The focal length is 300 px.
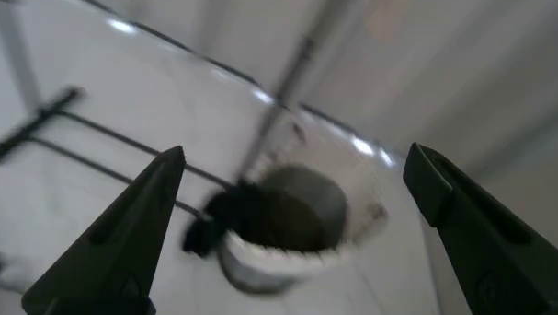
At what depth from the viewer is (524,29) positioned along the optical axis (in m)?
1.188

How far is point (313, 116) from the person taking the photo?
65.46 inches

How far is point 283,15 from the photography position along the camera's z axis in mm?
1357

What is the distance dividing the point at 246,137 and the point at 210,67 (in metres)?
0.458

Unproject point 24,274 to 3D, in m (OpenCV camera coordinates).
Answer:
(-0.678, 0.312, 0.763)

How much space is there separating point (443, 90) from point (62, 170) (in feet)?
5.302

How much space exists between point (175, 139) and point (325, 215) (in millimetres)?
672

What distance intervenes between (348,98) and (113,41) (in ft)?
3.868

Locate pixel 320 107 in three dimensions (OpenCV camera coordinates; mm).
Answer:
(225, -274, 1642)

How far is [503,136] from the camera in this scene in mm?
1556

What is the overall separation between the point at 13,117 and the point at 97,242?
1.217 meters

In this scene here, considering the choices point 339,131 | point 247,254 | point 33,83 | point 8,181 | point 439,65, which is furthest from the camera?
point 339,131

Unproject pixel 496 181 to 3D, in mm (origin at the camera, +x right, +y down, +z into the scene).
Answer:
(935, 105, 1281)

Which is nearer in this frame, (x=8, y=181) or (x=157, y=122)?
(x=8, y=181)

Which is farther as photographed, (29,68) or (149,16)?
(149,16)

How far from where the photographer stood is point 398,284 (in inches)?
49.27

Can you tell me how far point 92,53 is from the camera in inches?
50.33

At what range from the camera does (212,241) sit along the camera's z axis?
2.150ft

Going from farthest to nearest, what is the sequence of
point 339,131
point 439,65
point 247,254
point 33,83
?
1. point 339,131
2. point 439,65
3. point 33,83
4. point 247,254

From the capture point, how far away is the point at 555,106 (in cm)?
138.7

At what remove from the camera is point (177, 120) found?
1.270 m

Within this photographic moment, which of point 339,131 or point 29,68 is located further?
point 339,131

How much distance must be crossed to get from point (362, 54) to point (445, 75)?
0.392m
